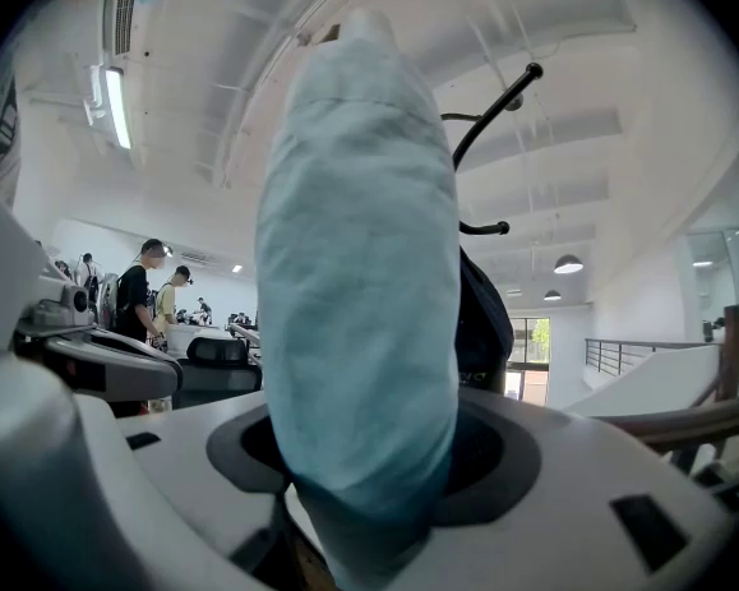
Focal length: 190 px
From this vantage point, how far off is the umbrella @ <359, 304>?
2.2 in.
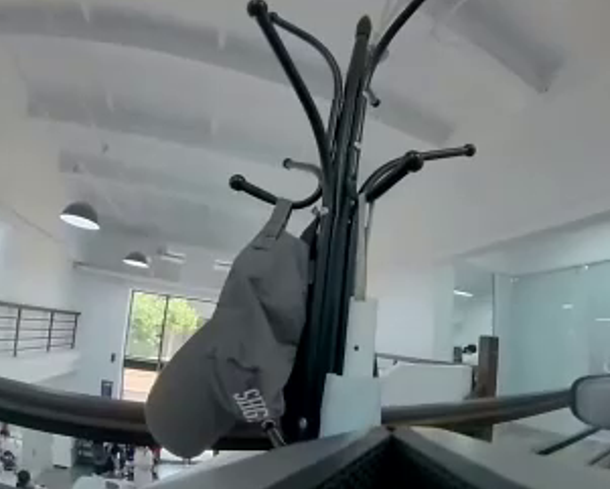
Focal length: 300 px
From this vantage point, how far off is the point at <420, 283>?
144.5 in.
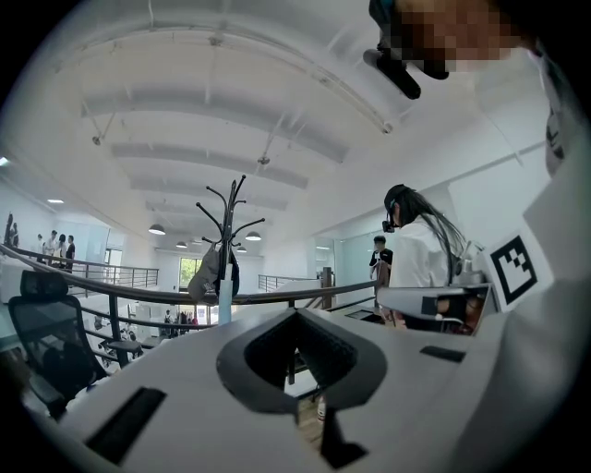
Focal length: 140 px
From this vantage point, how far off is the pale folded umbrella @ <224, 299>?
23.5 in.
